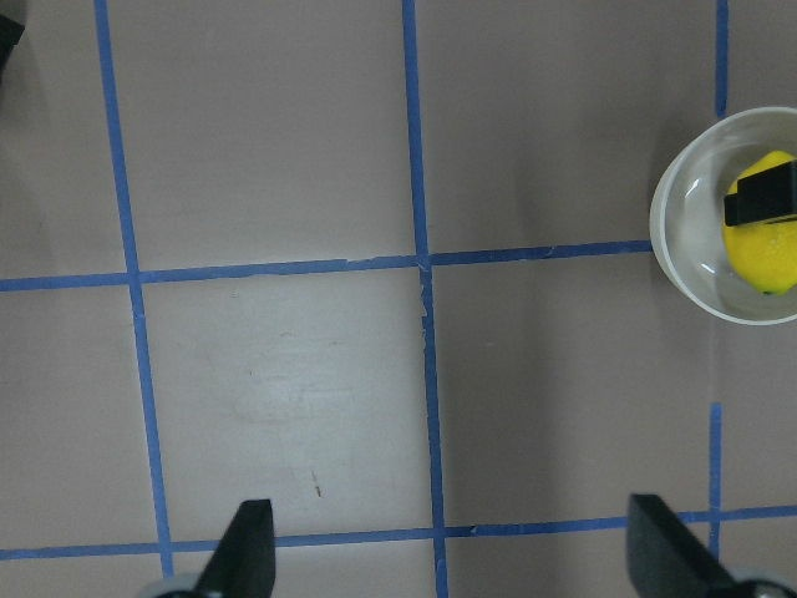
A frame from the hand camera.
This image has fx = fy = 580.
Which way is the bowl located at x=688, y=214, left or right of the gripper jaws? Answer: right
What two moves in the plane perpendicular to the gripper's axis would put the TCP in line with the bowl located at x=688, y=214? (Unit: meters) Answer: right 0.218m, then up 0.092m
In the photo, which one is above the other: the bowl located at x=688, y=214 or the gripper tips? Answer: the bowl located at x=688, y=214
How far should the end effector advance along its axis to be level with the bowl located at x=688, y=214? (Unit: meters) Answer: around 0.323m
